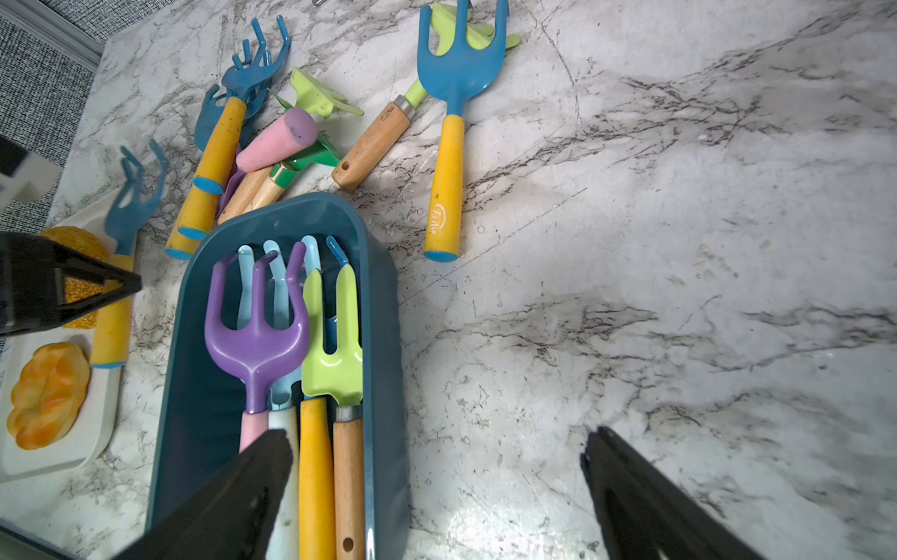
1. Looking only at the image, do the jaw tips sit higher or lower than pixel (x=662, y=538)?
The jaw tips are higher in the image.
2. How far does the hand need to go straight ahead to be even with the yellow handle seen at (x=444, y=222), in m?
0.149 m in the pointing direction.
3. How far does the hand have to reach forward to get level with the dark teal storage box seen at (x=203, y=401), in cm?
About 10.6 cm, forward only.
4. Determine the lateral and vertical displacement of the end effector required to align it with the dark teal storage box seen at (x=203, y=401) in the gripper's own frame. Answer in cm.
It's 17.6 cm to the left and 9.8 cm down.
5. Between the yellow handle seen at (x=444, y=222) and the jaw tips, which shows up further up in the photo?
The yellow handle seen at (x=444, y=222) is further up in the photo.
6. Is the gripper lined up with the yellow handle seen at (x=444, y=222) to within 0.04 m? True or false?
True.
